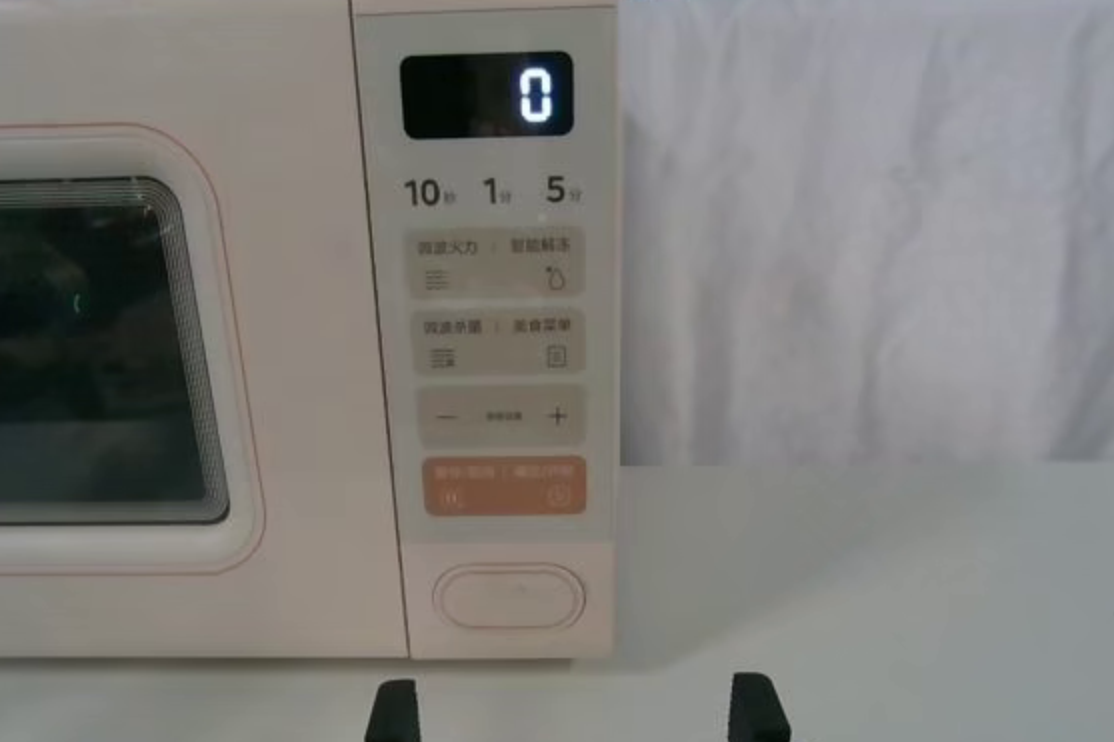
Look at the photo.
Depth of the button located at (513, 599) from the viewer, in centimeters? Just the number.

29.8

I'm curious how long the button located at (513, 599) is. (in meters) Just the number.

0.057

